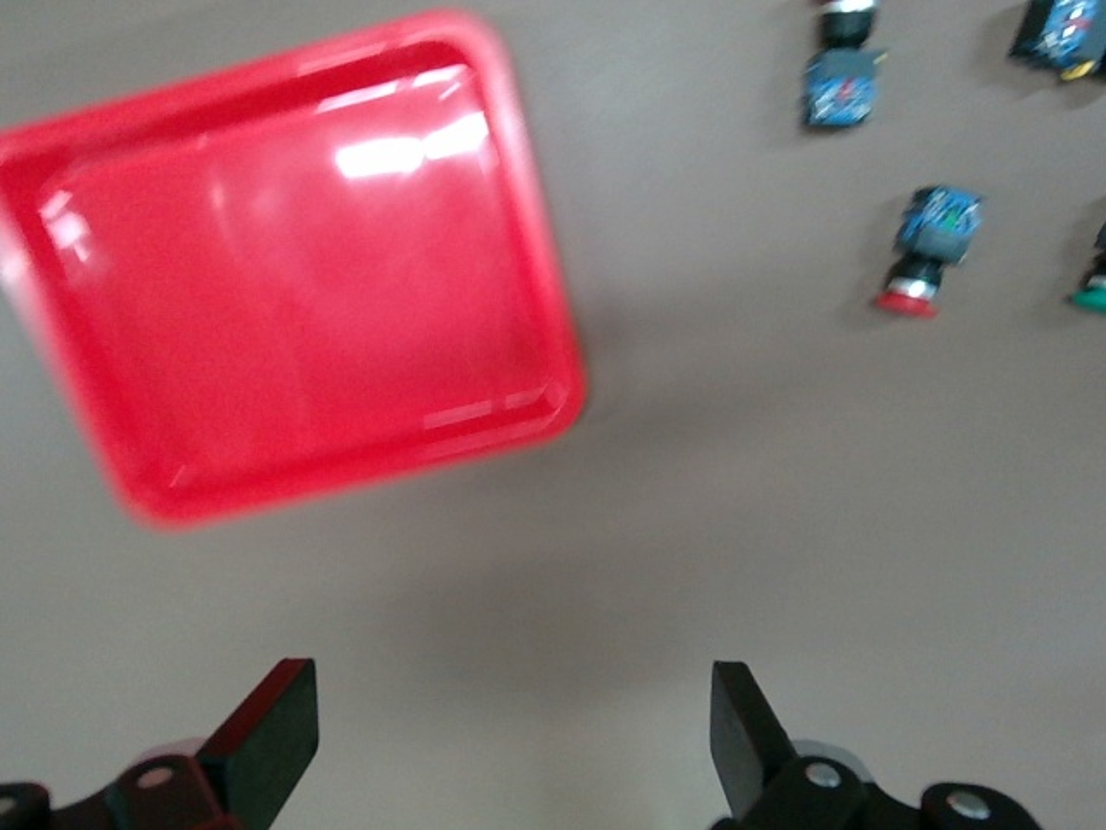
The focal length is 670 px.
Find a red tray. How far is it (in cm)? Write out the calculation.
Position in the image: (282, 275)
Edge pixels: (39, 338), (543, 211)
Span in pixels = sqrt((543 - 39)^2 + (338 - 211)^2) = 520 px
Physical span ≈ 33.5 cm
Distance from the camera = focal length * physical span / span in pixels = 670 * 33.5 / 520 = 43.2 cm
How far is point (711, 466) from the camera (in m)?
0.491
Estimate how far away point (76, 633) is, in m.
0.530
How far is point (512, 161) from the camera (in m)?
0.400
